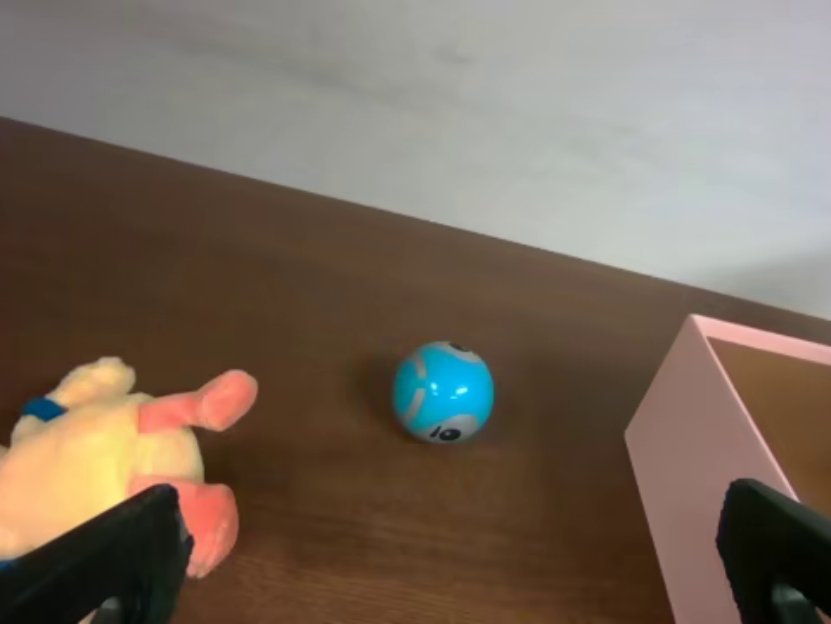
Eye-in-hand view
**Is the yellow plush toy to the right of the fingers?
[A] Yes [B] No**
B

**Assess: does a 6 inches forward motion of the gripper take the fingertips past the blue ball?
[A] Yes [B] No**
B

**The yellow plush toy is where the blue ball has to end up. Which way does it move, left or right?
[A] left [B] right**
A

